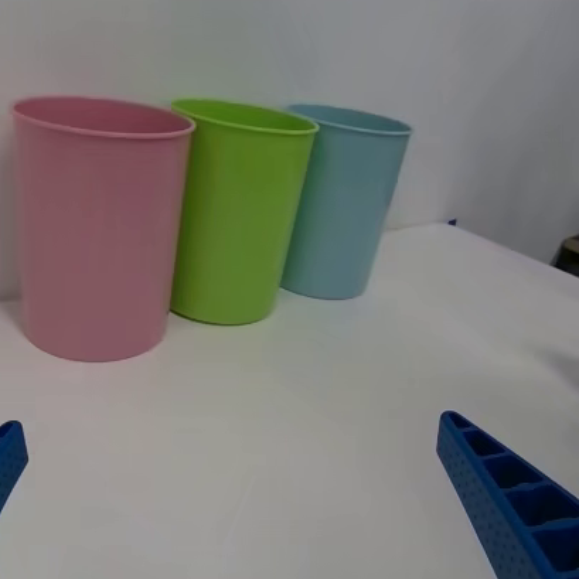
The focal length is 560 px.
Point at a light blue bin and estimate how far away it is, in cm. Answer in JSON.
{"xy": [353, 170], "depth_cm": 61.5}
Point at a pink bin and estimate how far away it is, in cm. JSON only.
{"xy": [98, 208], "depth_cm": 44.4}
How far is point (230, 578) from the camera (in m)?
0.334
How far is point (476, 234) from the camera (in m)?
1.141
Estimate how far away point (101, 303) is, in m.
0.489
